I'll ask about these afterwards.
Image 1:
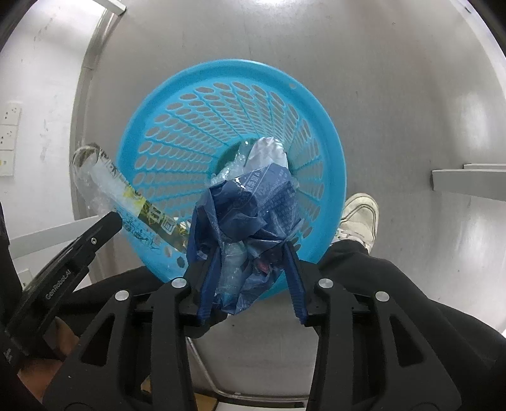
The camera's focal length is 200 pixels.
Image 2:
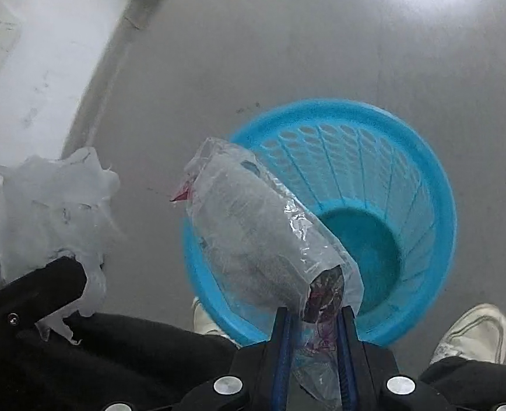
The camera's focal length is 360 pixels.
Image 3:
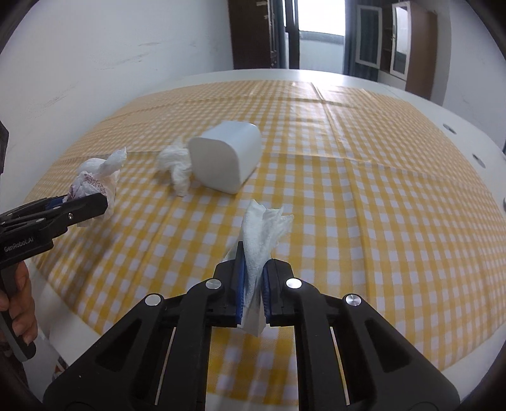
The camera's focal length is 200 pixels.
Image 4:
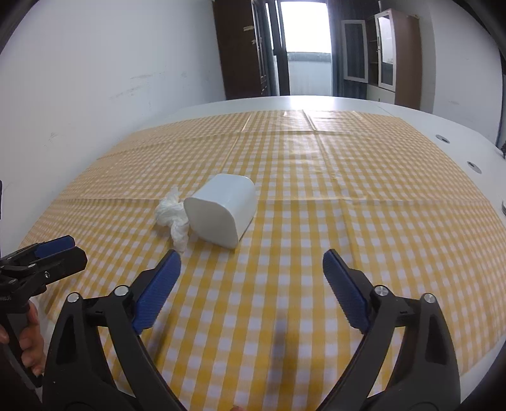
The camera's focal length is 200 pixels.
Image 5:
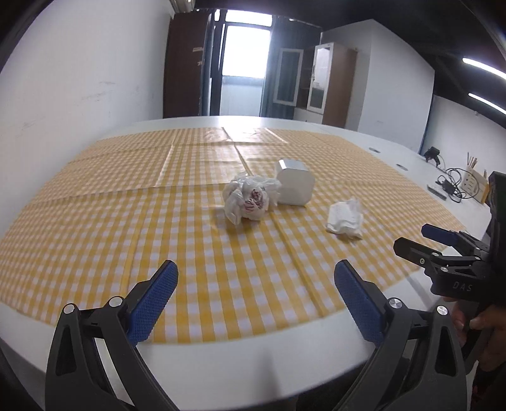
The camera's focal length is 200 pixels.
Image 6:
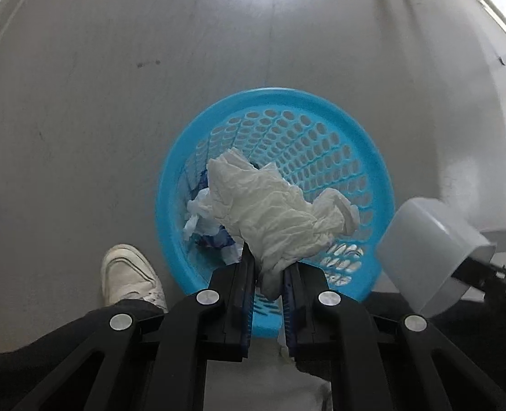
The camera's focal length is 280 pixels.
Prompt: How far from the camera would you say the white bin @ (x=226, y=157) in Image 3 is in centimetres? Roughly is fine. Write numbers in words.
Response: Nineteen centimetres

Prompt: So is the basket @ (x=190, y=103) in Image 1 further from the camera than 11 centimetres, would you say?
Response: Yes

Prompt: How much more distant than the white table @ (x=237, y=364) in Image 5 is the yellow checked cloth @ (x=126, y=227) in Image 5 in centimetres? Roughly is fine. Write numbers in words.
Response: Eleven centimetres

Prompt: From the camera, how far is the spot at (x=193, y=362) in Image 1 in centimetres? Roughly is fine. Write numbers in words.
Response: Fifty-four centimetres

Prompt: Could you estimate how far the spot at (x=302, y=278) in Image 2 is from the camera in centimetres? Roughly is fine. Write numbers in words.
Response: Twelve centimetres

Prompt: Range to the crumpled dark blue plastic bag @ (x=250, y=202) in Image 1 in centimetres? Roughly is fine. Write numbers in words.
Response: Eleven centimetres

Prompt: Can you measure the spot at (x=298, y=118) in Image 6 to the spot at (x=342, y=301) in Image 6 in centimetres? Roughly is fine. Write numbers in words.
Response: Twenty-seven centimetres

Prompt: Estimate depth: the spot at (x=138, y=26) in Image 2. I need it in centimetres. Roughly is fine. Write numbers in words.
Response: Ninety-five centimetres

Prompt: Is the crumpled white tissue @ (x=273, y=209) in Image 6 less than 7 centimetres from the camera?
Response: No

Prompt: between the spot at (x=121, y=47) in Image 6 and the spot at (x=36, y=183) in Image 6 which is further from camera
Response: The spot at (x=121, y=47) in Image 6

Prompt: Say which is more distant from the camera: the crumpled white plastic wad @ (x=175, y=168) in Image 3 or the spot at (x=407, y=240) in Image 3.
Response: The crumpled white plastic wad @ (x=175, y=168) in Image 3

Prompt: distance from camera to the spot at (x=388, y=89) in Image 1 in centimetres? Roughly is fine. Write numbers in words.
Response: Thirty-one centimetres

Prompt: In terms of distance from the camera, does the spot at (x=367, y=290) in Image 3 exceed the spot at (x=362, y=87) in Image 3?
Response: No

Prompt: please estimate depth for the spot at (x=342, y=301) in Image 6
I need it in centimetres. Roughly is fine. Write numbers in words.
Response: Eight centimetres

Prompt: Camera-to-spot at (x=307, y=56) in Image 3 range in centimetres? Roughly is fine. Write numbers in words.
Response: Two hundred fifty-eight centimetres

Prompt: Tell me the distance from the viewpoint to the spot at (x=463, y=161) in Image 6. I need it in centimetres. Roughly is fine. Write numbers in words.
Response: Seventy-one centimetres

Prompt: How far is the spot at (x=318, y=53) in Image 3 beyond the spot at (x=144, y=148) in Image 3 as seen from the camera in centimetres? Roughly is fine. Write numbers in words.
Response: Two hundred sixteen centimetres

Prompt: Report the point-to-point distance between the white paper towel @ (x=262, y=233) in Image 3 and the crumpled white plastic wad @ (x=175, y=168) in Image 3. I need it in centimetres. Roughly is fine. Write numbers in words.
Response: Fifteen centimetres

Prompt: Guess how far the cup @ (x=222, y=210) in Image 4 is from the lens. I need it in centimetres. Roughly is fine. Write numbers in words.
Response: Eighteen centimetres

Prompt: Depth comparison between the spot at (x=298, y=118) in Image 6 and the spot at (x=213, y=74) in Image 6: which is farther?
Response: The spot at (x=213, y=74) in Image 6

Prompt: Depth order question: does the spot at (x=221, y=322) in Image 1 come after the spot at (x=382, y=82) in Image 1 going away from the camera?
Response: Yes

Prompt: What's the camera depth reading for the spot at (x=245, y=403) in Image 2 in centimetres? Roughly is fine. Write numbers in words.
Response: Seven centimetres

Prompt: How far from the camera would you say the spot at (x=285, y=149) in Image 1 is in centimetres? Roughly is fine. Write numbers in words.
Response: Thirty-two centimetres

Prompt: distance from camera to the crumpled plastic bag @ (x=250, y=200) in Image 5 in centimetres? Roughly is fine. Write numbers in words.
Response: Twenty-four centimetres

